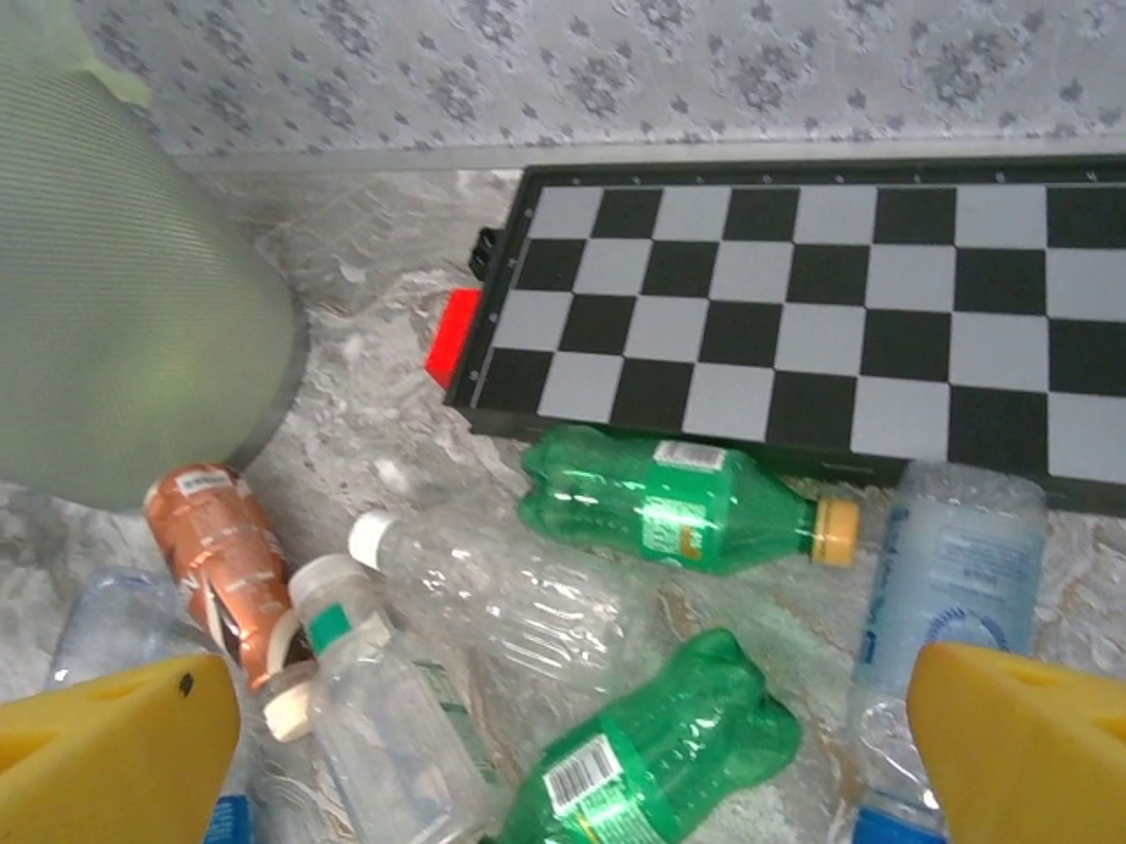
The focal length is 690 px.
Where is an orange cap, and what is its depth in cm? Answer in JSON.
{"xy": [838, 517], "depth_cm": 30.2}
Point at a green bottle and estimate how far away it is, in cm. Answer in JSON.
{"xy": [687, 505], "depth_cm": 30.9}
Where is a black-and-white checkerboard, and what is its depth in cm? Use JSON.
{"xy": [838, 315], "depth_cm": 34.8}
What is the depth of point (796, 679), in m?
0.320
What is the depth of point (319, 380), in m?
0.483
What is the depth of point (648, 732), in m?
0.276
